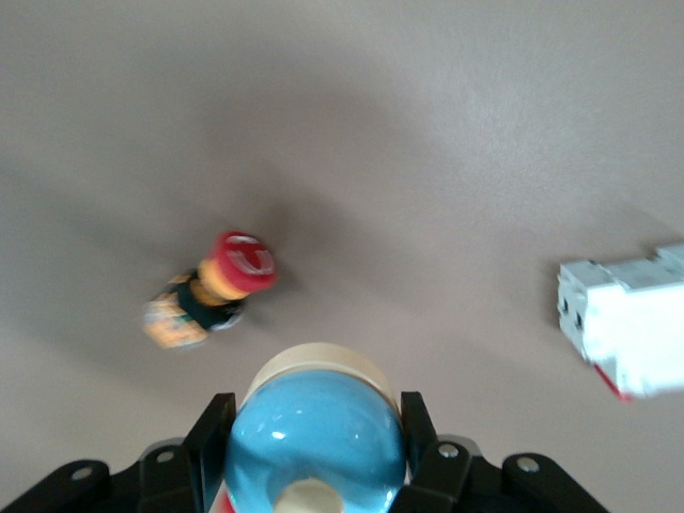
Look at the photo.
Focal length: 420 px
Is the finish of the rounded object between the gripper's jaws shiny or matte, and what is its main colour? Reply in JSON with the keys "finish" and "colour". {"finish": "shiny", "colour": "blue"}
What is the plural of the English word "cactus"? Cacti or cactuses
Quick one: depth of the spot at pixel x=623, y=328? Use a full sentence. From where the picture was taken, the spot at pixel x=623, y=328 is about 0.209 meters away.
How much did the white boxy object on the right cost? The photo can't show what it cost, so I can't tell.
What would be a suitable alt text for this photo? A black gripper holds a glossy rounded object above a pale surface with a few small items on it.
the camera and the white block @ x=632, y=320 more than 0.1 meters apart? yep
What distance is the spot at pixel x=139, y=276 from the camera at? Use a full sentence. The distance from the camera to the spot at pixel x=139, y=276 is 0.260 meters.
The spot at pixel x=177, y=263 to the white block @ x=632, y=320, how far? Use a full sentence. The Euclidean distance from the spot at pixel x=177, y=263 to the white block @ x=632, y=320 measures 0.254 meters.
